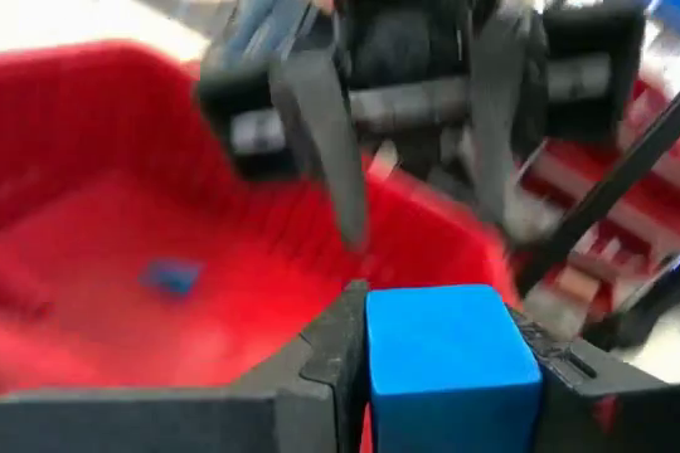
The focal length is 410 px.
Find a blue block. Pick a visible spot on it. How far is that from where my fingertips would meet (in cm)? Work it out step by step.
Where the fingertips would meet: at (423, 301), depth ≈ 11.0 cm
Blue block: at (455, 375), depth ≈ 6.6 cm
Ahead = object depth - fingertip depth = 6.6 - 11.0 = -4.4 cm
Right of the fingertips ≈ 0.1 cm
Down from the fingertips ≈ 0.5 cm
Straight-line distance = √(ahead² + right² + down²) = √((-4.4)² + 0.1² + 0.5²) = 4.4 cm
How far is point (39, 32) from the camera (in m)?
0.705
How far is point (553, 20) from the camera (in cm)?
15.7
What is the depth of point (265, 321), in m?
0.537
